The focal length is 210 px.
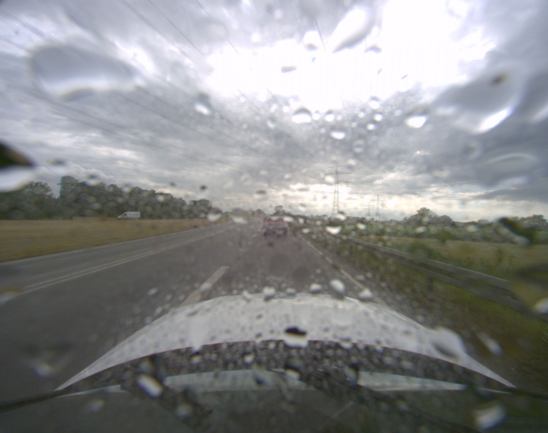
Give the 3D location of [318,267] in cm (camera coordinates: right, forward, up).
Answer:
(118, 595, -149)

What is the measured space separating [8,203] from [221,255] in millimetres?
80663

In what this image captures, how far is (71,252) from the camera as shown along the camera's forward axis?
31.2 feet

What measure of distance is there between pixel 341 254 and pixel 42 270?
9803mm

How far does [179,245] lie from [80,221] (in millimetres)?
47763

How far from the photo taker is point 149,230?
78.6 ft

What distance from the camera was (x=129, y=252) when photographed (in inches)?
365

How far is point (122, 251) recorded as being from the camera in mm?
9593

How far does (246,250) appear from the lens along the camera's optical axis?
919 centimetres

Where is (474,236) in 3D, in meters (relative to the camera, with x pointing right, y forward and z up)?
(47.17, 49.04, -5.04)

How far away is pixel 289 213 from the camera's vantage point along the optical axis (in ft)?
45.9

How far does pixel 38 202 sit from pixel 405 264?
9136 centimetres

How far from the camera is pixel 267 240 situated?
13.8 meters

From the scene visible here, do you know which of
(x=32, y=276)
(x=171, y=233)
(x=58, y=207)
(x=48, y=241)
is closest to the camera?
(x=32, y=276)

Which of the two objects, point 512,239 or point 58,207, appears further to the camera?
point 58,207

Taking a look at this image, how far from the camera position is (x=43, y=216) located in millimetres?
57228

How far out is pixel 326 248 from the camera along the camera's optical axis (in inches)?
380

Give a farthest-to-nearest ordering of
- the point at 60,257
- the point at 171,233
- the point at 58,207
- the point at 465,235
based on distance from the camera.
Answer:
the point at 58,207 → the point at 465,235 → the point at 171,233 → the point at 60,257

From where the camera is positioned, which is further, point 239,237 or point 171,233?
point 171,233

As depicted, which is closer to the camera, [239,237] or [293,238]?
[293,238]

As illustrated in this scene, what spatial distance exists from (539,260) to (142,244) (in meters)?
31.9

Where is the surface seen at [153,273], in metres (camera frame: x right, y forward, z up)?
(-3.48, 5.73, -1.60)

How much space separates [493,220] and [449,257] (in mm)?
46760
